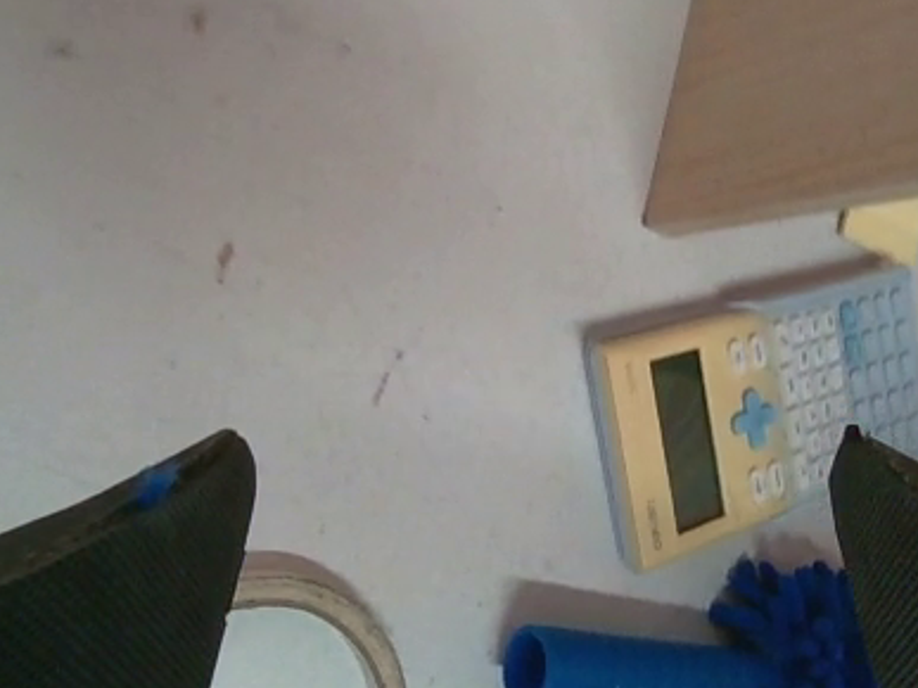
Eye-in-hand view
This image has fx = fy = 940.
The gripper's remaining advance to be level with the ribbed blue handle located at (x=558, y=672) is 1.6 centimetres.
The forward distance from the fingertips along the tool axis to the calculator located at (x=722, y=411) is 10.6 centimetres.
In the left-right direction, the ribbed blue handle located at (x=558, y=672) is displaced from the claw by 0.4 centimetres to the right.
To grasp the calculator located at (x=722, y=411), the jaws have to slide right.
